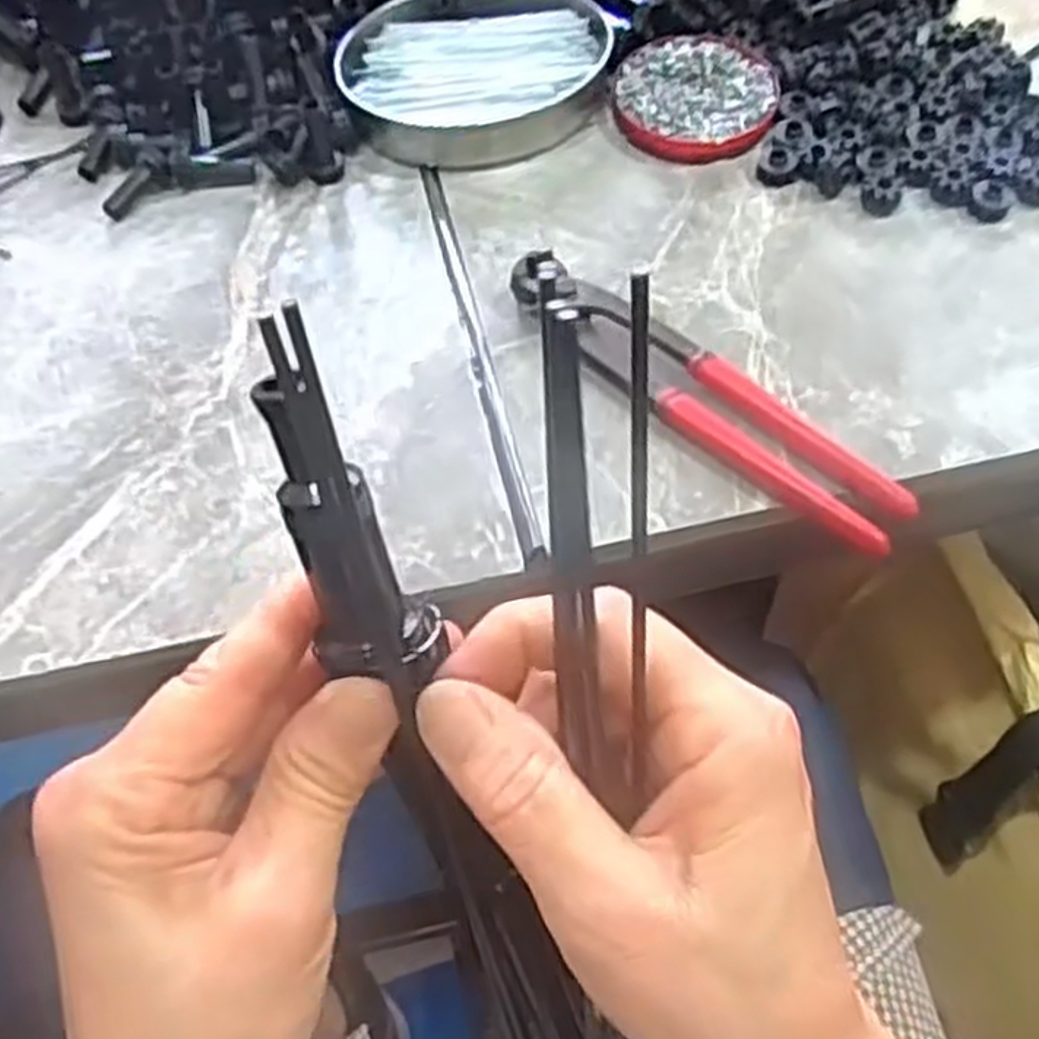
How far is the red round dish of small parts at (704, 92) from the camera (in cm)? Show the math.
Endpoints: (610, 98), (779, 98)
Actual size ≈ 8.6 cm
Size in the image = 779 - 610 = 169 px
Focal length ≈ 1060 px
Depth = focal length × actual size / size in the image = 1060 × 8.6 / 169 = 53.9 cm
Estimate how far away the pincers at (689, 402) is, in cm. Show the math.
Endpoints: (514, 264), (897, 523)
Actual size ≈ 19.4 cm
Size in the image = √((897 - 514)² + (523 - 264)²) = 462 px
Depth = focal length × actual size / size in the image = 1060 × 19.4 / 462 = 44.5 cm
